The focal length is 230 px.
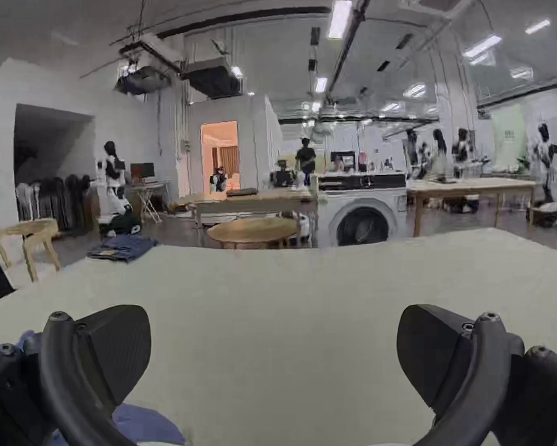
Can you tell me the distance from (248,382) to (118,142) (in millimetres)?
5638

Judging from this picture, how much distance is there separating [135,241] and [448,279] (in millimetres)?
1201

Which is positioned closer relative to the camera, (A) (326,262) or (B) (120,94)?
(A) (326,262)

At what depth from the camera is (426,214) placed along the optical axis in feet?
12.30

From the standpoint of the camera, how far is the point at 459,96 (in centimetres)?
436.2

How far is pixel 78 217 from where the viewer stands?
3.29 meters

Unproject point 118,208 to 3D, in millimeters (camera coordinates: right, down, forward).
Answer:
(-2525, -170, 3020)

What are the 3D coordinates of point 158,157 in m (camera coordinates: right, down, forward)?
(-3.266, -1.701, 5.413)

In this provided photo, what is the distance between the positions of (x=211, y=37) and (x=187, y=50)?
0.89 metres

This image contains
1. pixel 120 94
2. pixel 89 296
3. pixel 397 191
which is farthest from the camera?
pixel 120 94

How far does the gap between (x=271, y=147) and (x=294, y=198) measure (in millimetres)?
5694

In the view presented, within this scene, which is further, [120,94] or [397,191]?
[120,94]

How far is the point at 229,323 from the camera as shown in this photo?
46.4 centimetres

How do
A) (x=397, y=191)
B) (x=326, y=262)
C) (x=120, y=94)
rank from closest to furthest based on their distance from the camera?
1. (x=326, y=262)
2. (x=397, y=191)
3. (x=120, y=94)

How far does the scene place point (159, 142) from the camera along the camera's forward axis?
209.96 inches

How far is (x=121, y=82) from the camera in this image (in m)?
3.94

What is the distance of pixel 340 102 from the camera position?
7516 millimetres

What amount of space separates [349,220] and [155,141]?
19.608 feet

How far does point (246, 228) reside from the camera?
184.5cm

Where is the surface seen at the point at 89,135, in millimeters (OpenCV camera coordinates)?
(-3956, -1704, 3402)

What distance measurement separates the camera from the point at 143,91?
471.2 cm

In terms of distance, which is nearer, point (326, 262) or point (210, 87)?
point (326, 262)

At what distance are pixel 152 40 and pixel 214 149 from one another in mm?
3961
